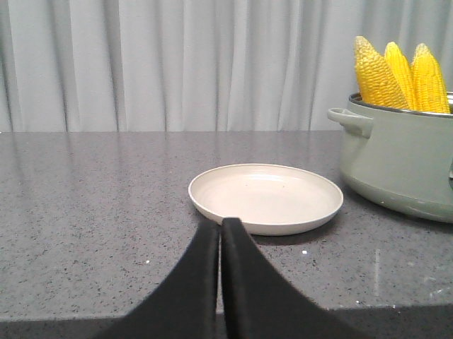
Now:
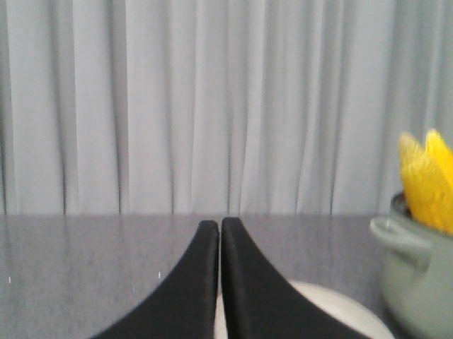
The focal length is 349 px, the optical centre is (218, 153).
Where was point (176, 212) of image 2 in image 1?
[169, 130]
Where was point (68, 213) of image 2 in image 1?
[70, 131]
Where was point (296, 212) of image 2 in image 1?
[278, 128]
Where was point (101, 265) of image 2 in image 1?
[106, 162]
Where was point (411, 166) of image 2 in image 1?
[362, 60]
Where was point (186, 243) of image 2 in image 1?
[179, 149]
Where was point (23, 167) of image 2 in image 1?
[25, 88]
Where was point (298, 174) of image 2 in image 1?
[279, 93]
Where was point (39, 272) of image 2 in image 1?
[53, 167]
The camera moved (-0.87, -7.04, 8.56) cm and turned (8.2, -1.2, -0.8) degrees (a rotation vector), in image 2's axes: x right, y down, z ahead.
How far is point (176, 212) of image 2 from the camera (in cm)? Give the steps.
In image 1: (169, 130)
Lens distortion: small
Without the rotation = (169, 130) rotated by (-8.2, 1.2, 0.8) degrees = (176, 179)
Disparity in y = 179 - 212 = -33 px
Pixels from centre = 179 - 153 = 26 px
Depth = (focal length * move down - pixels from centre * move ahead) / disparity = (349 * (-7.04) - 26 * 8.56) / (-33) = (-2456.96 - 222.56) / (-33) = -2679.52 / (-33) = 81.2 cm
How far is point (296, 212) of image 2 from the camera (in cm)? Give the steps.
In image 1: (278, 128)
Lens distortion: small
Without the rotation = (278, 128) rotated by (-8.2, 1.2, 0.8) degrees = (286, 179)
Disparity in y = 179 - 212 = -33 px
Pixels from centre = 179 - 153 = 26 px
Depth = (focal length * move down - pixels from centre * move ahead) / disparity = (349 * (-7.04) - 26 * 8.56) / (-33) = (-2456.96 - 222.56) / (-33) = -2679.52 / (-33) = 81.2 cm
